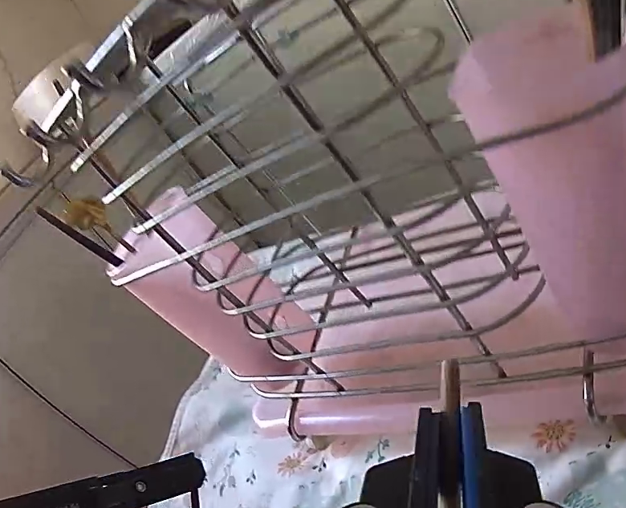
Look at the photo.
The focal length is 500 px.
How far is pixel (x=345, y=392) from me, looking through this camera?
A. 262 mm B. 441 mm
A
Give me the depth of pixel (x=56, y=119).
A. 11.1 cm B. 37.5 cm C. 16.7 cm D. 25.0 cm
C
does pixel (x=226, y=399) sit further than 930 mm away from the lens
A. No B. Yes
A
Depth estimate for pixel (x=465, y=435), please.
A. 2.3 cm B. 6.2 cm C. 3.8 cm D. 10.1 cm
D
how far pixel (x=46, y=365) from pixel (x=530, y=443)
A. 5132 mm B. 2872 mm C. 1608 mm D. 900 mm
D
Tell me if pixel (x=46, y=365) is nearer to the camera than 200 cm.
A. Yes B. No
A
